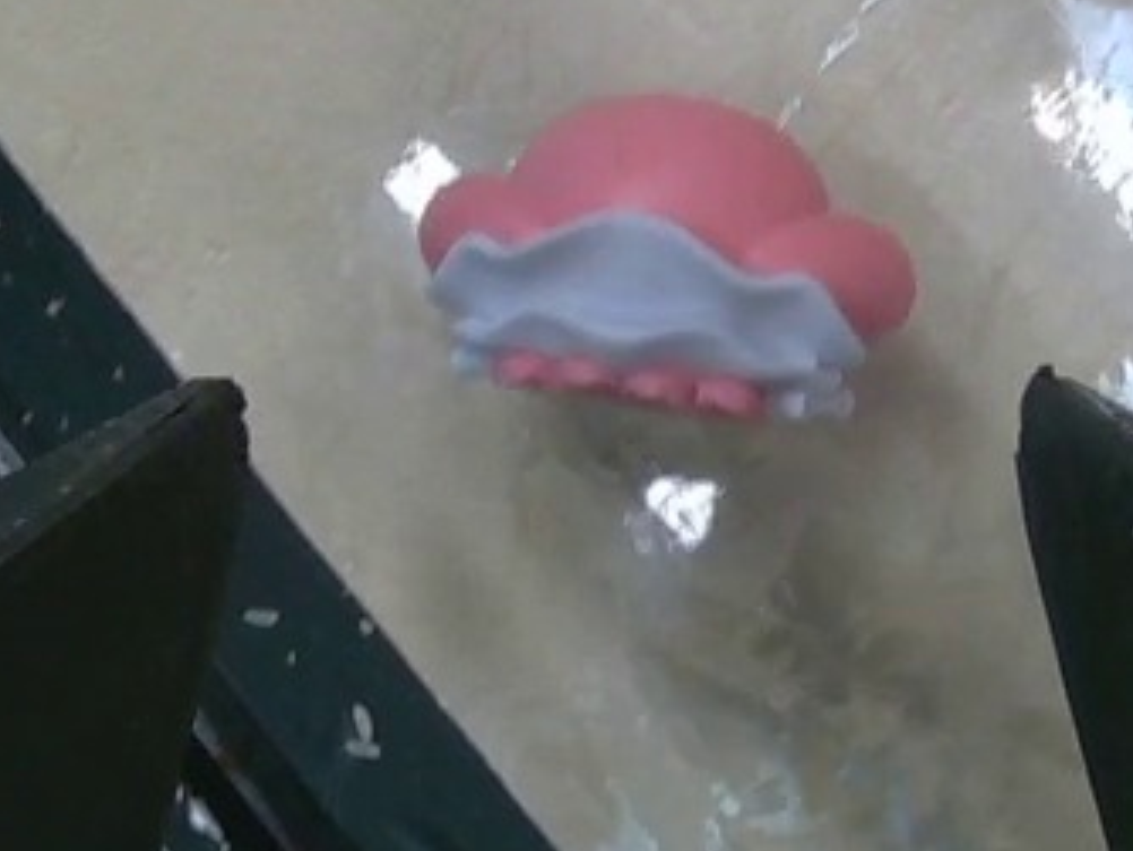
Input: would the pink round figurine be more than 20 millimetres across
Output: yes
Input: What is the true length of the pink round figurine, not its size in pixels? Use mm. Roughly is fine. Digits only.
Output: 58
